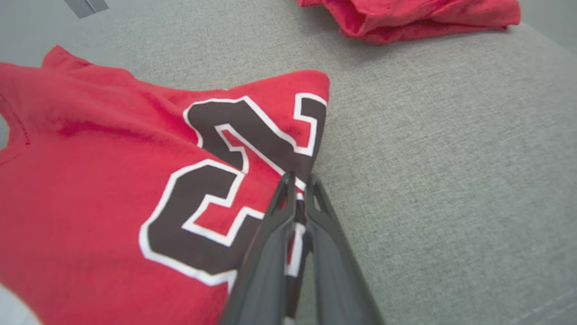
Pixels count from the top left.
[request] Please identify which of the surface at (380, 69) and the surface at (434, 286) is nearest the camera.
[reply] the surface at (434, 286)
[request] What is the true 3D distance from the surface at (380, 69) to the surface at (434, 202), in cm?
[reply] 9.6 cm or so.
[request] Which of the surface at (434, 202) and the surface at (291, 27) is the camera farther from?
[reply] The surface at (291, 27) is further away.
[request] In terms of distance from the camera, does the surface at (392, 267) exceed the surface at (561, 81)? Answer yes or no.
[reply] No
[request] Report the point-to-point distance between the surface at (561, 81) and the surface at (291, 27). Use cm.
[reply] My estimate is 18.9 cm.
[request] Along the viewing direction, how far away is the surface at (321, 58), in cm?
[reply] I'd estimate 17.7 cm.
